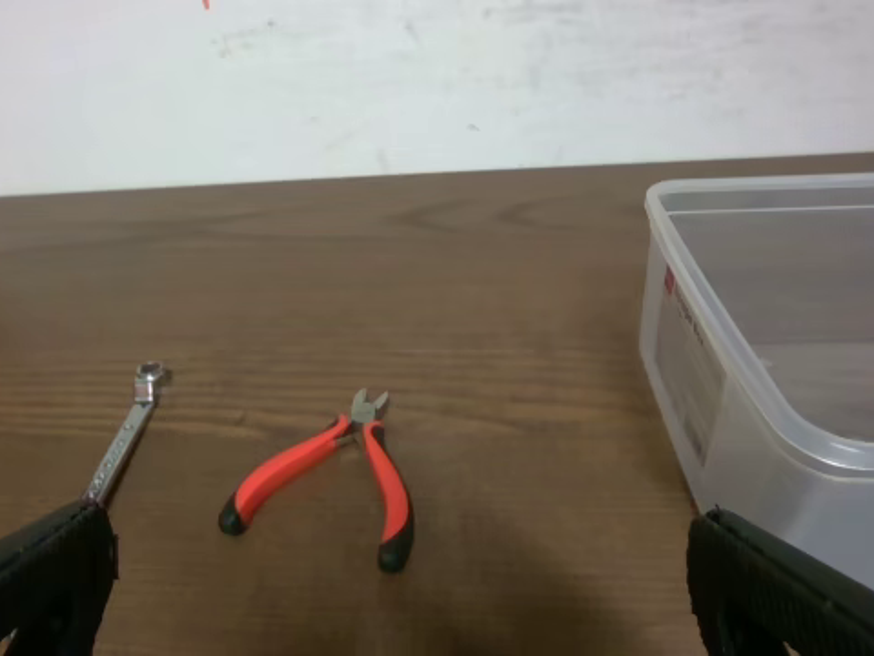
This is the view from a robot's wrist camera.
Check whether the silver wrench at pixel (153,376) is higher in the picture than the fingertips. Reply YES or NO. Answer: YES.
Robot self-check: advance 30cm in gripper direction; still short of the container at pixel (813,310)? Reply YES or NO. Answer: NO.
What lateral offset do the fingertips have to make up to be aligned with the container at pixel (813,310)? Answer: 23.3cm to the right.
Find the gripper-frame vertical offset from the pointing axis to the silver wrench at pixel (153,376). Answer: 10.7cm down.
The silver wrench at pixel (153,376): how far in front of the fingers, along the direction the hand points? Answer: 23.0cm.
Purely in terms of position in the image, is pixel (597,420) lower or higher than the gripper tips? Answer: Higher.
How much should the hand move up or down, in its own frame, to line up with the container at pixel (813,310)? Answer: 6.5cm down.
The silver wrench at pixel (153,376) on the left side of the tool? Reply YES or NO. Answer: YES.
